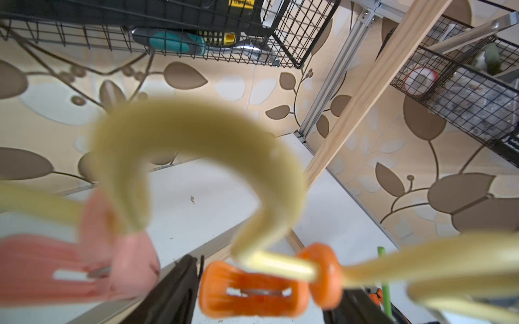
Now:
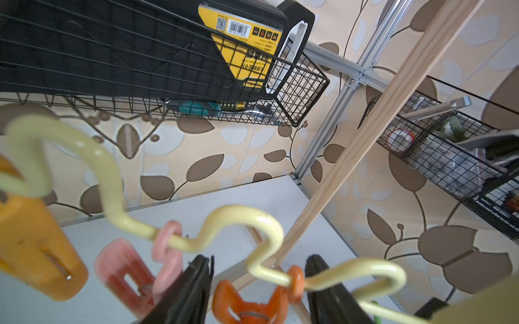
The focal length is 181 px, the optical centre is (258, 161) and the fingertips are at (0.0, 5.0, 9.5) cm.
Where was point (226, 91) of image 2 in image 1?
[207, 14]
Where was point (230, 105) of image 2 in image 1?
[217, 40]
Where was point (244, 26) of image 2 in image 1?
out of view
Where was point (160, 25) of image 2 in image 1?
out of view
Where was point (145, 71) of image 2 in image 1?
out of view
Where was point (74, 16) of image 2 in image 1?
out of view
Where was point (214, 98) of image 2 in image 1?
[194, 25]
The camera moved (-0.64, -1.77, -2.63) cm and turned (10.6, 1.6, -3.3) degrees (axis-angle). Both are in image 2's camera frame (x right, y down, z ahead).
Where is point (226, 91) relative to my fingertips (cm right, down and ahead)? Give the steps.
Same point in image 1: (207, 14)
Lens distortion: small
With the camera's turn undone = (207, 14) rotated by (-10.6, -1.6, 3.3) degrees = (215, 60)
Parallax in y = 60 - 91 = -31 px
Pixels from centre = 60 - 161 = -101 px
Depth = (focal length · move down - pixels from centre · move ahead) / parallax = (181 · (-1.77) - (-101) · (-2.63)) / (-31) = (-320.37 - 265.63) / (-31) = -586 / (-31) = 18.9 cm
Right of the camera ≈ -3.4 cm
Down from the camera ≈ -6.9 cm
Offset = (right, down, depth) - fingertips = (-3.4, -6.9, 18.9) - (0.0, 5.0, 9.5) = (-3.4, -11.9, 9.4) cm
Between the fingers? no
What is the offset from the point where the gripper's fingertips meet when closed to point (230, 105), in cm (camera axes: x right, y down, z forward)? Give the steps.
Same point in image 1: (217, 40)
Lens distortion: small
With the camera's turn undone = (217, 40) rotated by (-10.6, -1.6, 3.3) degrees = (221, 81)
Parallax in y = 81 - 105 = -24 px
Pixels from centre = 81 - 161 = -80 px
Depth = (focal length · move down - pixels from centre · move ahead) / parallax = (181 · (-1.77) - (-80) · (-2.63)) / (-24) = (-320.37 - 210.4) / (-24) = -530.77 / (-24) = 22.1 cm
Right of the camera ≈ -3.4 cm
Down from the camera ≈ -6.4 cm
Offset = (right, down, depth) - fingertips = (-3.4, -6.4, 22.1) - (0.0, 5.0, 9.5) = (-3.4, -11.4, 12.6) cm
Between the fingers? no
